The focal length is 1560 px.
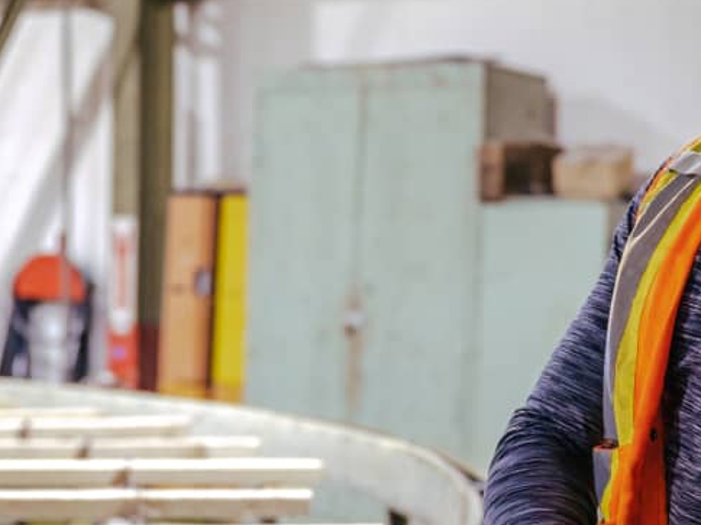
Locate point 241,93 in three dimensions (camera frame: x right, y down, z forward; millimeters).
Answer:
(-551, -868, 8151)

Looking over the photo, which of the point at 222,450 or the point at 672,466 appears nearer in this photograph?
the point at 672,466

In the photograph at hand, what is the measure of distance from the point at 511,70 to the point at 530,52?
0.66 metres

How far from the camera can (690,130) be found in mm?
6971

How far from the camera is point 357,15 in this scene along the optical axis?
310 inches

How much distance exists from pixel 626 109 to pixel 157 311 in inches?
103

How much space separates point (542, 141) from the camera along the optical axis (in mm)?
6727

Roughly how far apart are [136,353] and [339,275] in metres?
1.54

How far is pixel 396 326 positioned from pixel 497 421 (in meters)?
0.62

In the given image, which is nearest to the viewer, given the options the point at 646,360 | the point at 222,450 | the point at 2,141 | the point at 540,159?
the point at 646,360

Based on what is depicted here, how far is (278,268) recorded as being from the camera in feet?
23.2

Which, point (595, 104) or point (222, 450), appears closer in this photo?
point (222, 450)

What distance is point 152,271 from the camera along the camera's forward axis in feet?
26.6

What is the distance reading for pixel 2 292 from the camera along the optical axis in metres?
8.83

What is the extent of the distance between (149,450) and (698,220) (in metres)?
2.09

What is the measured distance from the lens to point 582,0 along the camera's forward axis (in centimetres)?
724

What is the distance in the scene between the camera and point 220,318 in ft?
25.2

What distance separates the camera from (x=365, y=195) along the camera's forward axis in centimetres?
684

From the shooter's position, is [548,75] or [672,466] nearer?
[672,466]

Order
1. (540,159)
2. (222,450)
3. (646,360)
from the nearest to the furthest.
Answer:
(646,360), (222,450), (540,159)

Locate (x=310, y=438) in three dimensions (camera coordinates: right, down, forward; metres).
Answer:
(-0.09, 0.40, 3.53)

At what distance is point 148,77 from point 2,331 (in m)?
1.74

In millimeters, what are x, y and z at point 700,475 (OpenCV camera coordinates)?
(309, 189, 1359)
